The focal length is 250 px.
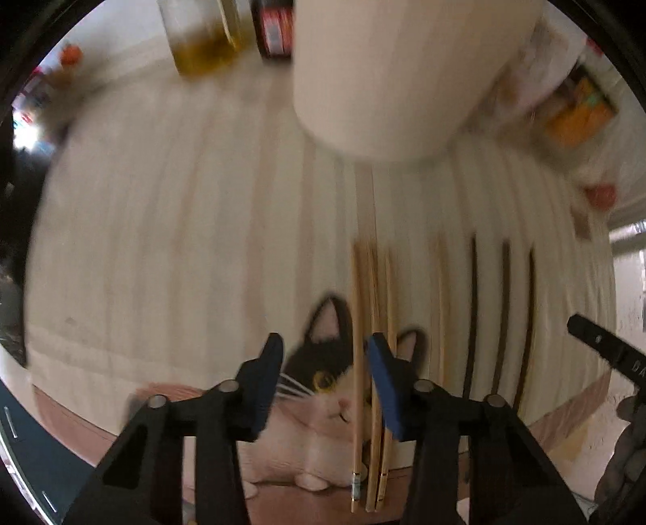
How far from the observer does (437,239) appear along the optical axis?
0.187 m

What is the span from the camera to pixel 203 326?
0.531 ft

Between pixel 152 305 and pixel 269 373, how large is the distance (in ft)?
0.446

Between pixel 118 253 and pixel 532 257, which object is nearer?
pixel 118 253

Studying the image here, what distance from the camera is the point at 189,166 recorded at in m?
0.178

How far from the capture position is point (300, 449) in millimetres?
153

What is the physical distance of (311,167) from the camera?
186 millimetres

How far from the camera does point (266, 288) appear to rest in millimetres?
170

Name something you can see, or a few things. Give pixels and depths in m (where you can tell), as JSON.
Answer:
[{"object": "dark jar", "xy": [274, 28]}, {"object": "white cylindrical holder", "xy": [403, 72], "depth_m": 0.096}, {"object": "oil bottle", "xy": [201, 36]}, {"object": "white striped mat", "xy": [181, 242], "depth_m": 0.169}]

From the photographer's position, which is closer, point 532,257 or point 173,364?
point 173,364

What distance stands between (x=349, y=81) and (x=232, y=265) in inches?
5.72

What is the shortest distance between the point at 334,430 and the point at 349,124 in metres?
0.219

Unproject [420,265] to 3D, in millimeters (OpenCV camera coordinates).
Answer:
(73, -8, 182)

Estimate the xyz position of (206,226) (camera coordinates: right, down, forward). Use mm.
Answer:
(-92, -38, 172)

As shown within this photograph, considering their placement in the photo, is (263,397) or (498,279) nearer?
(263,397)

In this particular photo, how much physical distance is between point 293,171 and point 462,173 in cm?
16.0

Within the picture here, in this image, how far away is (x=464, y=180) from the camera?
7.84 inches

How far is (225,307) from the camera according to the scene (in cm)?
16.5
